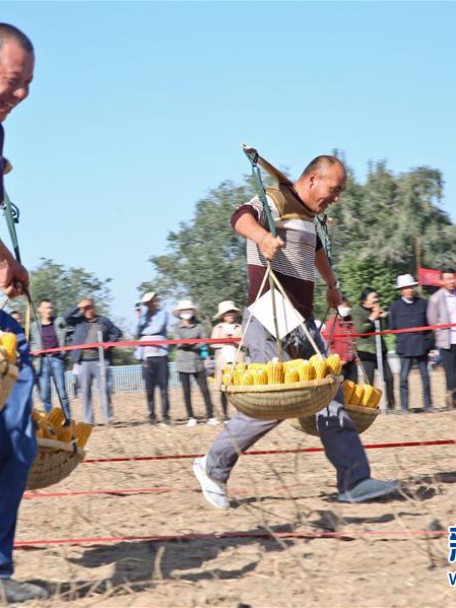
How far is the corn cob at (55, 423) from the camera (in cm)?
421.5
